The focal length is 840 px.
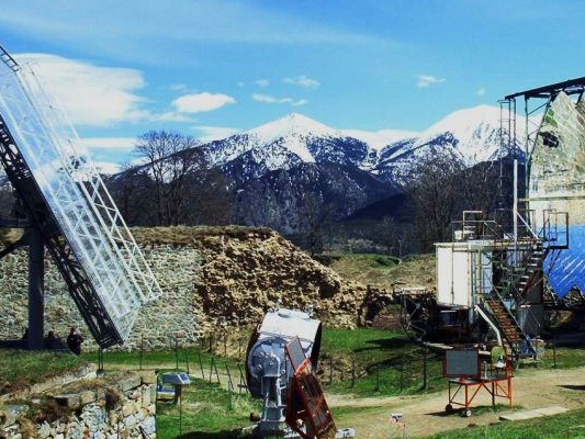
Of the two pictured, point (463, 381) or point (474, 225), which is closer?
point (463, 381)

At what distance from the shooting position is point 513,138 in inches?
1365

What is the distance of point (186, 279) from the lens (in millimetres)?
33685

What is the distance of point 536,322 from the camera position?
102ft

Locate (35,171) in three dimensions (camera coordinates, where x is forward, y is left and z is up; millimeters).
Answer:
(16027, 4844, 901)

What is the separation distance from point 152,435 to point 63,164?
6.59 m

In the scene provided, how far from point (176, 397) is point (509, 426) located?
26.3 feet

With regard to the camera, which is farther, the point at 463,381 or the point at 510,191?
the point at 510,191

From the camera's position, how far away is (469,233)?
108 feet

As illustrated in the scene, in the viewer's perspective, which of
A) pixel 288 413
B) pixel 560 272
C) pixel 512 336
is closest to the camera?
pixel 288 413

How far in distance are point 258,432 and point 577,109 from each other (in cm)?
2075

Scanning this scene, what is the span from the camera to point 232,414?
63.7 ft

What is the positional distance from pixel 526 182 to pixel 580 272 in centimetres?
436

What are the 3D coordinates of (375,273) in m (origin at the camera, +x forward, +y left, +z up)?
(42.74, -4.25, -2.77)

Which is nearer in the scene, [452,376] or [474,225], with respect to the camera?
[452,376]

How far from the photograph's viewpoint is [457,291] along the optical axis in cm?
2985

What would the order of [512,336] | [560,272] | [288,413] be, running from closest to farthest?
1. [288,413]
2. [512,336]
3. [560,272]

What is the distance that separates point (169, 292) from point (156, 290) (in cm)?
170

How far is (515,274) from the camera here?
2890 cm

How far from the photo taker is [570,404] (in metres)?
18.1

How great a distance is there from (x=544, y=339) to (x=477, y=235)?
509 centimetres

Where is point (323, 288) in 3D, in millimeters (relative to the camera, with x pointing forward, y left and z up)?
(36255, -1326, -2956)

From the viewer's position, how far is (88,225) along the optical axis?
17.5 metres
